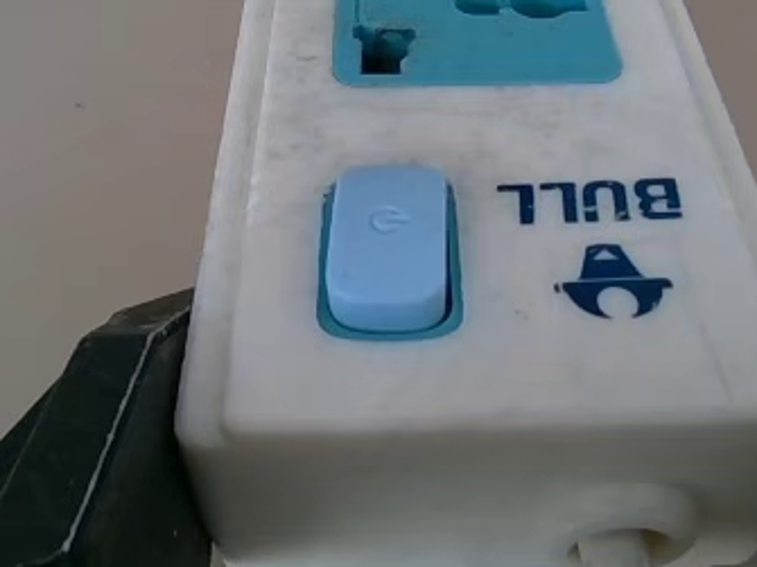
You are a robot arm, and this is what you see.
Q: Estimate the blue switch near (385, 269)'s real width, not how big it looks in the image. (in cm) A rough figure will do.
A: ~1 centimetre
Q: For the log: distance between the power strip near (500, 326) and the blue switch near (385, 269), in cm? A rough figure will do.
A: ~1 centimetre
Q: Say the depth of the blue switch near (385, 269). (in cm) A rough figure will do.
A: ~8 centimetres
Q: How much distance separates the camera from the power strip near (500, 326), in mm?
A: ~76 millimetres
